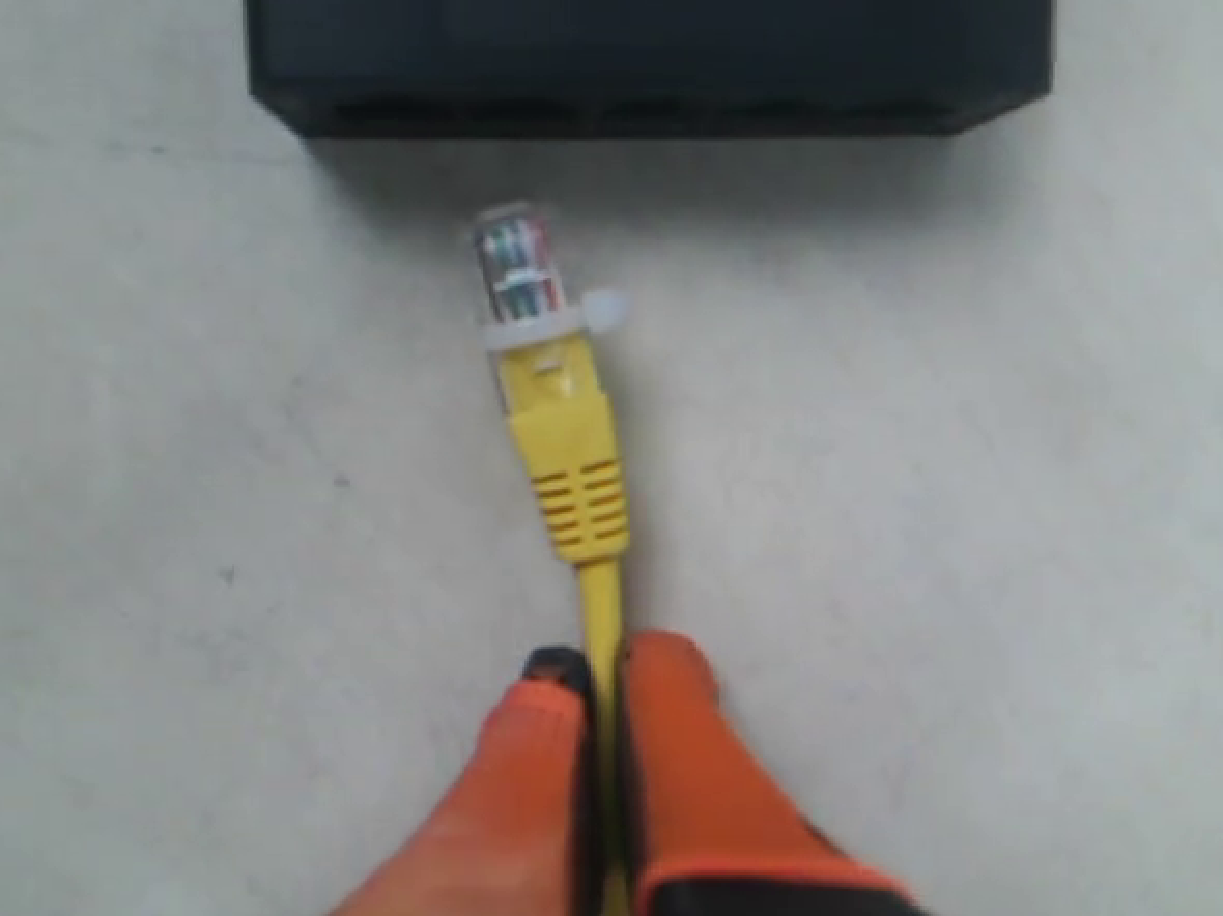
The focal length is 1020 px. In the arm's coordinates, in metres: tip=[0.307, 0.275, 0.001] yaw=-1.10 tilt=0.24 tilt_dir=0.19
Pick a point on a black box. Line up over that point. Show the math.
Black box: at (651, 59)
Spot straight below the gripper: (598, 702)
Error right in the picture ≈ 0.001 m
Error up in the picture ≈ 0.073 m
Picture right, in the arm's axes = (cos(yaw), sin(yaw)) = (cos(-1.10), sin(-1.10)) = (0.454, -0.891)
Picture up, in the arm's axes = (-sin(yaw), cos(yaw)) = (0.891, 0.454)
Move = error right × picture right + error up × picture up = 0.001 × (0.454, -0.891) + 0.073 × (0.891, 0.454) = (0.065, 0.032) m
Goal = tip + move = (0.307, 0.275) + (0.065, 0.032) = (0.372, 0.307) m
Distance to move = √(0.065² + 0.032²) = 0.072 m
Already lined up (within 0.02 m)? 0.072 ≥ 0.02, so no
